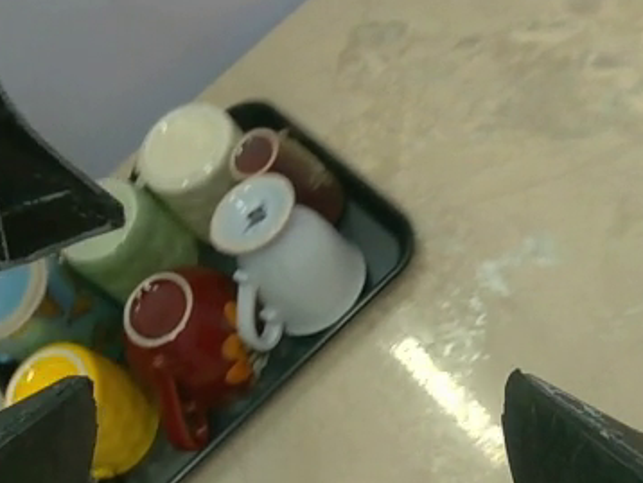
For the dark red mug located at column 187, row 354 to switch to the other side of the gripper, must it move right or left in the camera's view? right
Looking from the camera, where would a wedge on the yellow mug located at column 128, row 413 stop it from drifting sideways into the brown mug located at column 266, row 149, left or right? right
